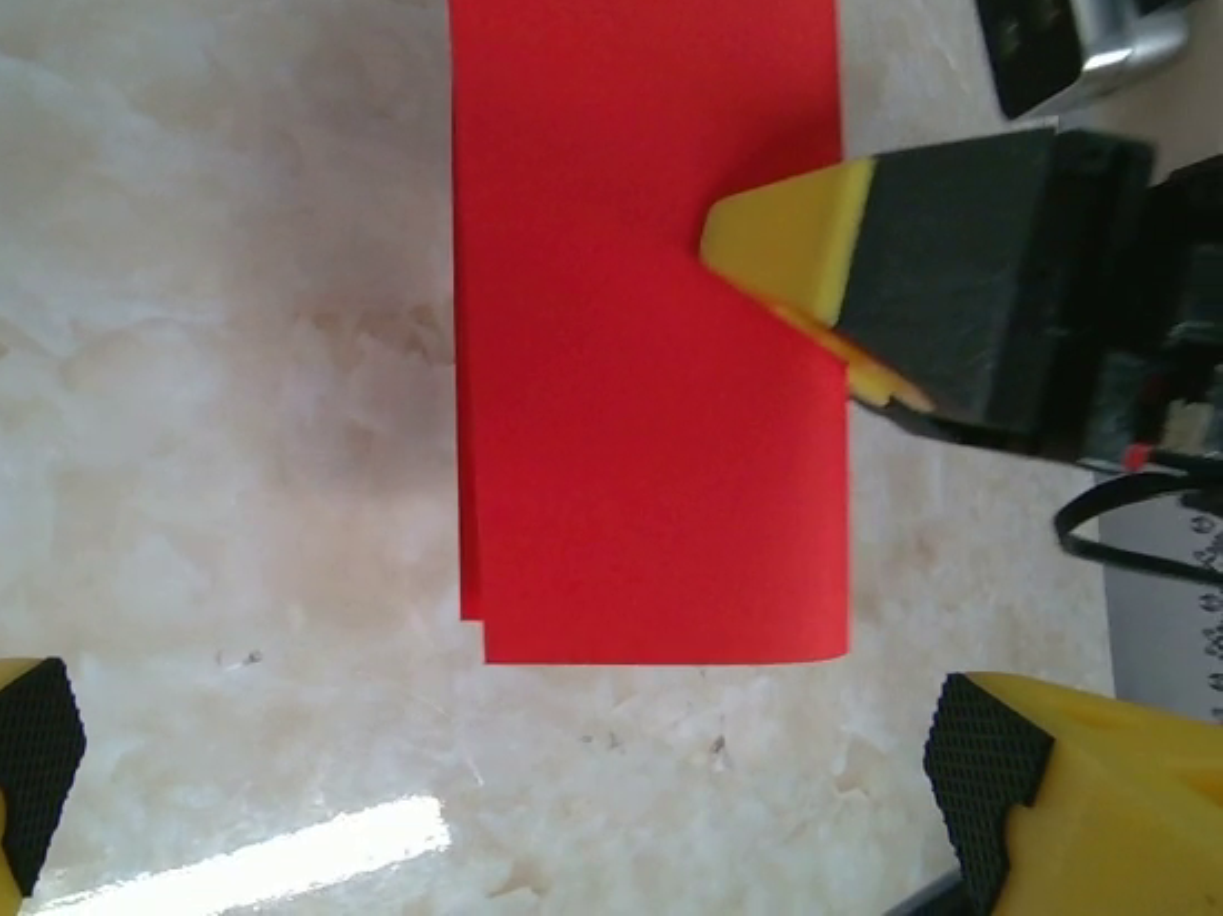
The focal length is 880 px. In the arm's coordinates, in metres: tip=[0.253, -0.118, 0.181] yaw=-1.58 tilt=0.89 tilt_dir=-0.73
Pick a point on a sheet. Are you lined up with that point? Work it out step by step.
Sheet: pixel (645, 250)
Going straight down, the gripper lands at: (82, 604)
Offset right in the picture ≈ 0.085 m
Offset up in the picture ≈ 0.084 m
Picture right, in the arm's axes = (cos(yaw), sin(yaw)) = (cos(-1.58), sin(-1.58)) = (-0.009, -1.000)
Picture up, in the arm's axes = (-sin(yaw), cos(yaw)) = (1.000, -0.009)
Move = offset right * picture right + offset up * picture up = 0.085 * (-0.009, -1.000) + 0.084 * (1.000, -0.009) = (0.083, -0.086) m
New position = tip + move = (0.253, -0.118) + (0.083, -0.086) = (0.336, -0.204) m
Distance to move = sqrt(0.083^2 + (-0.086)^2) = 0.120 m
Lined up (within 0.02 m)? 0.120 >= 0.02, so no
